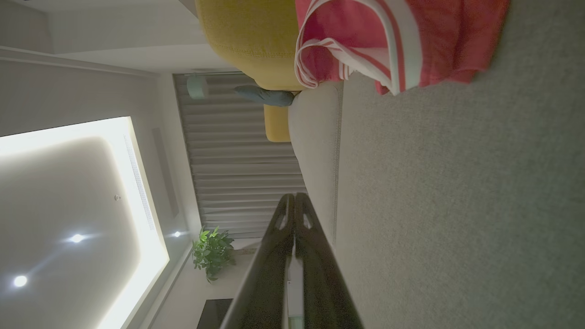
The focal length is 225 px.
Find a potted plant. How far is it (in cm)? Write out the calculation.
Pixel: (212, 251)
Opposite edges: (212, 230), (214, 280)
Apparent span = sqrt((214 - 212)**2 + (280 - 230)**2) = 50 px
Actual span ~ 79.3 cm
Depth = focal length * actual span / apparent span = 225 * 79.3 / 50 = 356.9 cm
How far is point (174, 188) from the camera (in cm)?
387.9
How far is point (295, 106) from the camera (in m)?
1.719
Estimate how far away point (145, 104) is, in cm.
315.2
